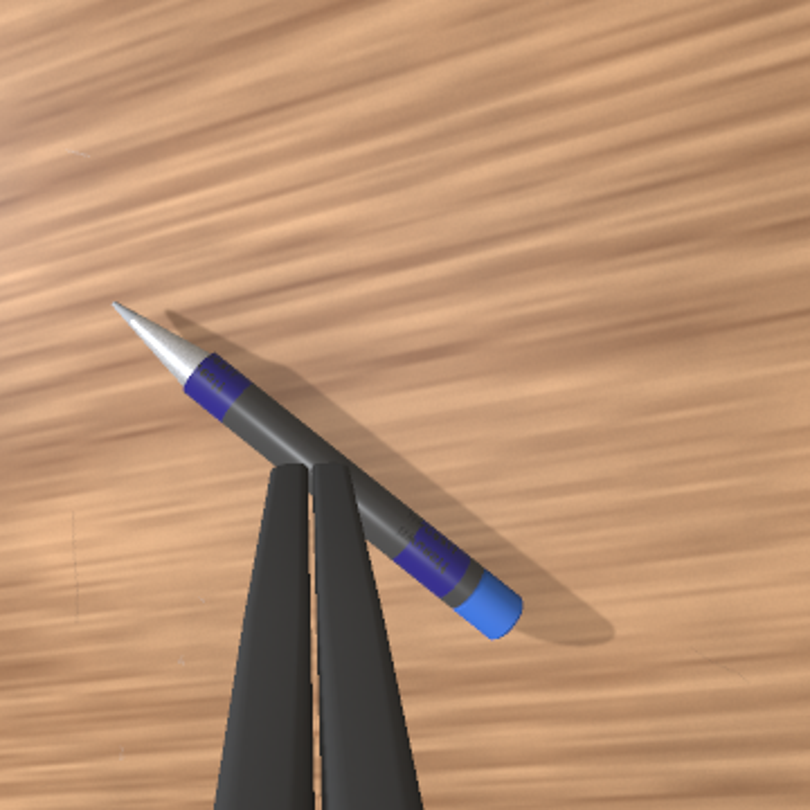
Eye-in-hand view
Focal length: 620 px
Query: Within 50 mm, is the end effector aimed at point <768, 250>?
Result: No
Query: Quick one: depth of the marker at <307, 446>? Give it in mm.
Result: 169
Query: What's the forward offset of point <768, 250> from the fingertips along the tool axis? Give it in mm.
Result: 56
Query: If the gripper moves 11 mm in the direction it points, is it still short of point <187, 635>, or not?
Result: Yes
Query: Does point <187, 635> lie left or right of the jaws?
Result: left
